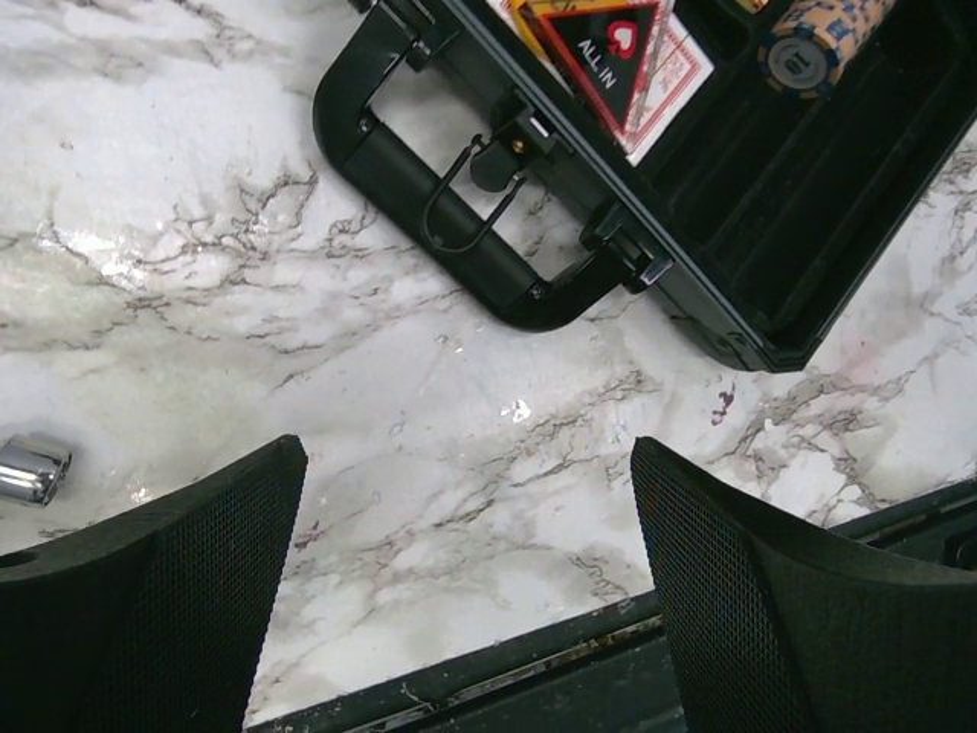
Align with the black handle: left or right? Format: JSON

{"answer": "left"}

How far across, left or right, is the case at (768, 199) from the jaws? Report lengths in metres. Format: JSON Count left as positive.

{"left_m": -0.148}

What distance along the pointing axis separates the jaws from the case at (768, 199)? Report lengths in metres. Format: JSON

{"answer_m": 0.182}

From where this photo was taken, how far away is the black handle? Report lengths in metres. Format: JSON

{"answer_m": 0.227}

